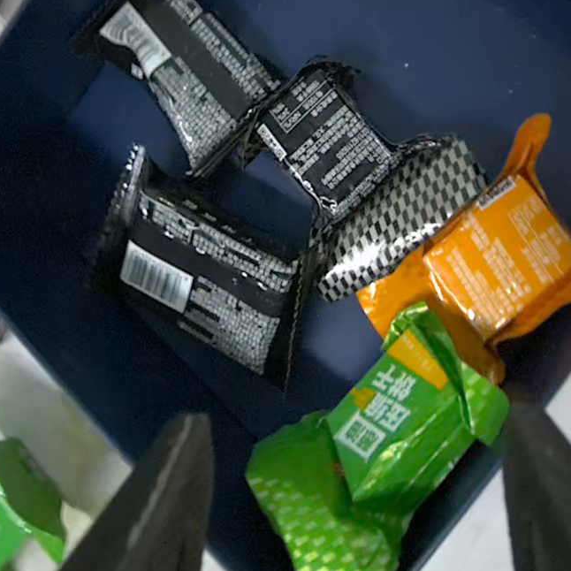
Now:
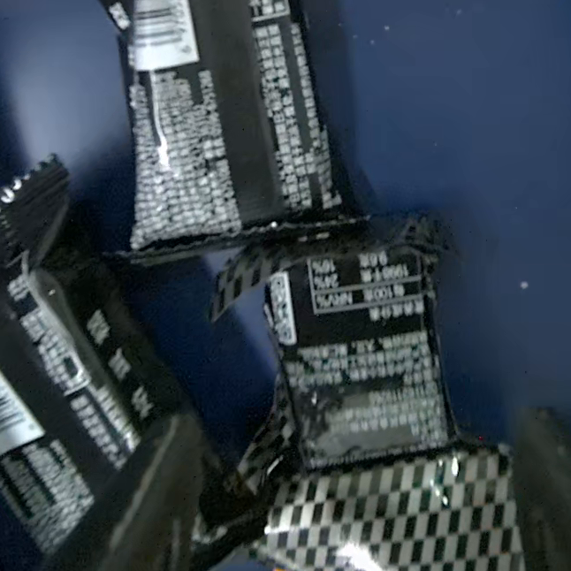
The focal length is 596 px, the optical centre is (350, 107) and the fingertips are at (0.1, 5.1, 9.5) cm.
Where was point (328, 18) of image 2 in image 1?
[230, 8]
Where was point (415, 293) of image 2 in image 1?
[328, 89]
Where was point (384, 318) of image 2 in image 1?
[319, 111]
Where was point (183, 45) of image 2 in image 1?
[161, 52]
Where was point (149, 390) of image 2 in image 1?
[234, 226]
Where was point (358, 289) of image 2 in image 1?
[300, 107]
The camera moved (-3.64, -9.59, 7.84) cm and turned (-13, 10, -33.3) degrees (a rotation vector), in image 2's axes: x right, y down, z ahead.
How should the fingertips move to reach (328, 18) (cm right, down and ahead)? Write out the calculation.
In image 1: (230, 8)
Lens distortion: small
Corrected for the turn = (230, 8) rotated by (13, -10, 33.3) degrees = (235, -229)
Parallax in y = -229 - 18 = -247 px
Pixels from centre = -229 - 107 = -336 px
Depth = (focal length × move down - pixels from centre × move ahead) / parallax = (596 × (-9.59) - (-336) × 7.84) / (-247) = (-5715.64 - (-2634.24)) / (-247) = -3081.4 / (-247) = 12.5 cm
Right of the camera ≈ -0.5 cm
Down from the camera ≈ -1.7 cm
From the fingertips = (right, down, depth) - fingertips = (-0.5, -1.7, 12.5) - (0.1, 5.1, 9.5) = (-0.6, -6.8, 3.0) cm
Between the fingers? no
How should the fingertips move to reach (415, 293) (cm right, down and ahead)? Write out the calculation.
In image 1: (328, 89)
Lens distortion: small
Corrected for the turn = (328, 89) rotated by (13, -10, 33.3) degrees = (279, -84)
Parallax in y = -84 - 293 = -377 px
Pixels from centre = -84 - 107 = -191 px
Depth = (focal length × move down - pixels from centre × move ahead) / parallax = (596 × (-9.59) - (-191) × 7.84) / (-377) = (-5715.64 - (-1497.44)) / (-377) = -4218.2 / (-377) = 11.2 cm
Right of the camera ≈ 1.2 cm
Down from the camera ≈ 3.3 cm
From the fingertips = (right, down, depth) - fingertips = (1.2, 3.3, 11.2) - (0.1, 5.1, 9.5) = (1.1, -1.8, 1.7) cm
Between the fingers? no
